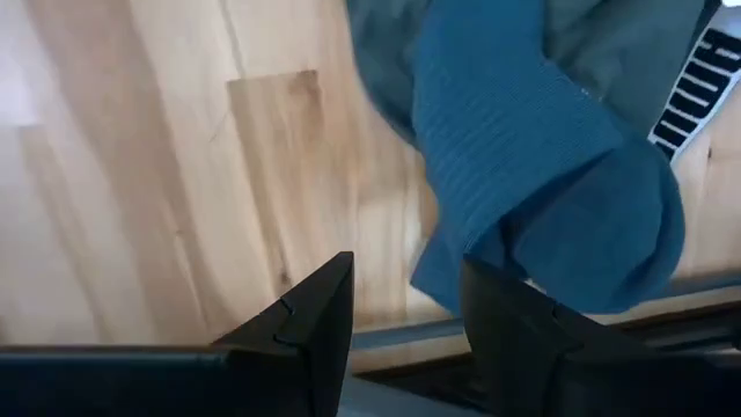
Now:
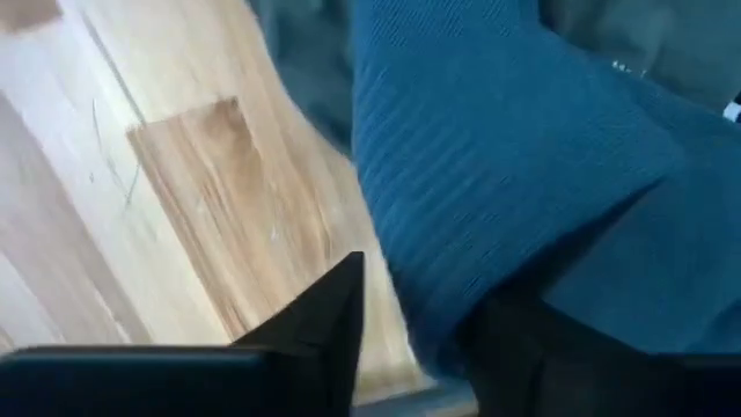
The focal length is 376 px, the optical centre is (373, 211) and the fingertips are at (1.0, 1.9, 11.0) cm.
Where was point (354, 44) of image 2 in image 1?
[419, 45]
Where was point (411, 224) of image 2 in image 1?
[462, 166]
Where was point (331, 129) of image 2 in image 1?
[384, 103]
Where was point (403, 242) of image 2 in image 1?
[454, 178]
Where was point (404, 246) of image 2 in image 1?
[455, 181]
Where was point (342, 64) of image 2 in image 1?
[401, 60]
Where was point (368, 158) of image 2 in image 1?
[426, 115]
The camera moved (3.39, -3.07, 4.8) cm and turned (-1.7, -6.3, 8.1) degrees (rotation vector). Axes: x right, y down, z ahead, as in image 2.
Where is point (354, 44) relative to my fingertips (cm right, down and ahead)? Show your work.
Match in image 1: (419, 45)
Lens distortion: small
Without the rotation = (419, 45) rotated by (1.7, 6.3, -8.1) degrees = (437, 21)
Parallax in x = 437 - 354 = 83 px
Pixels from centre = 437 - 373 = 64 px
Depth = (focal length · move right - pixels from centre · move ahead) / parallax = (376 · 3.39 - 64 · 4.8) / 83 = (1274.64 - 307.2) / 83 = 967.44 / 83 = 11.7 cm
Right of the camera = (x - centre x) · depth / focal length = (354 - 373) · 11.7 / 376 = -0.6 cm
Down from the camera = (y - centre y) · depth / focal length = (44 - 211) · 11.7 / 376 = -5.2 cm
From the fingertips = (right, down, depth) - fingertips = (-0.6, -5.2, 11.7) - (1.0, 1.9, 11.0) = (-1.6, -7.1, 0.7) cm
Between the fingers? no
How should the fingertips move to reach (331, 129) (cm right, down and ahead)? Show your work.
Match in image 1: (384, 103)
Lens distortion: small
Without the rotation = (384, 103) rotated by (1.7, 6.3, -8.1) degrees = (409, 87)
Parallax in x = 409 - 331 = 78 px
Pixels from centre = 409 - 373 = 36 px
Depth = (focal length · move right - pixels from centre · move ahead) / parallax = (376 · 3.39 - 36 · 4.8) / 78 = (1274.64 - 172.8) / 78 = 1101.84 / 78 = 14.1 cm
Right of the camera = (x - centre x) · depth / focal length = (331 - 373) · 14.1 / 376 = -1.6 cm
Down from the camera = (y - centre y) · depth / focal length = (129 - 211) · 14.1 / 376 = -3.1 cm
From the fingertips = (right, down, depth) - fingertips = (-1.6, -3.1, 14.1) - (1.0, 1.9, 11.0) = (-2.6, -5.0, 3.1) cm
Between the fingers? no
